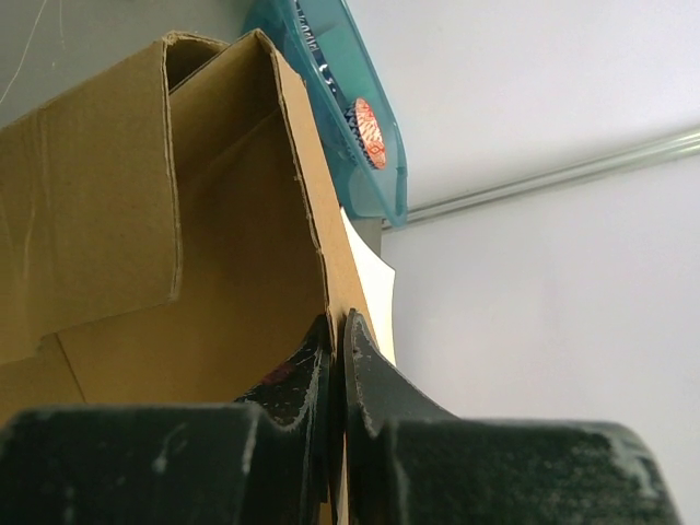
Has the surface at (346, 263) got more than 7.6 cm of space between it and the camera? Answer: yes
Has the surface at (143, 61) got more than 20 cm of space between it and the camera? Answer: no
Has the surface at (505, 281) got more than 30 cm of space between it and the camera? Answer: yes
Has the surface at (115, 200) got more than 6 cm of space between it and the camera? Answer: yes
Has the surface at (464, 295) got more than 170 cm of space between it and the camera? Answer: no
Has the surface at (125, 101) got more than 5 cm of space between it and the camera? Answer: yes
